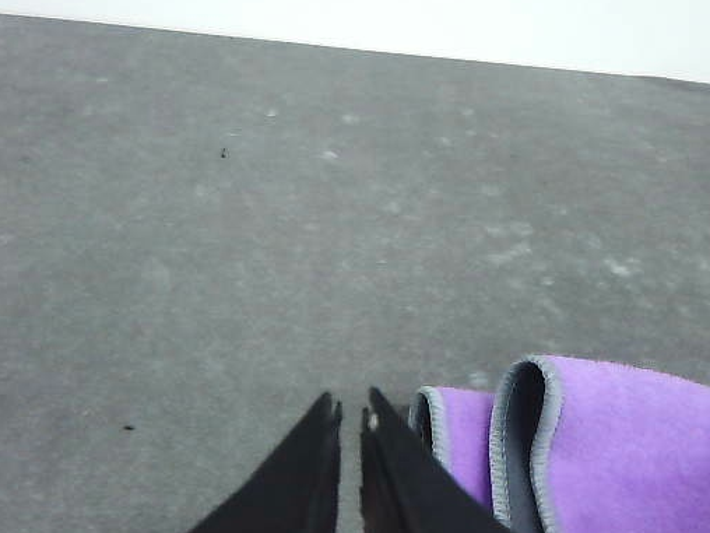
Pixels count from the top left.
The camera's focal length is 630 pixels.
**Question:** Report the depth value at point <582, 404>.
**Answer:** 227 millimetres.

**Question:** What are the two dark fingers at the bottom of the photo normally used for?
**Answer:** Gripping and picking up objects

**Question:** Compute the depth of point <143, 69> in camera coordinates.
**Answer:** 574 millimetres.

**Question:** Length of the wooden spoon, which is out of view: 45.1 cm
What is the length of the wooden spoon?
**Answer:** The wooden spoon is 45.1 cm long.

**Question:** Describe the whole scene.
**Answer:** A folded purple cloth with grey stitched edges lies at the lower right on a grey, speckled surface. Two dark gripper fingers reach in from the bottom of the view. Most of the surface is bare, and a white area shows beyond its far edge.

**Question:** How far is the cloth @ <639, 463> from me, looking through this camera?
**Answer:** 236 millimetres.

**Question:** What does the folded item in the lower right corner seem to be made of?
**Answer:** Soft, fuzzy fabric

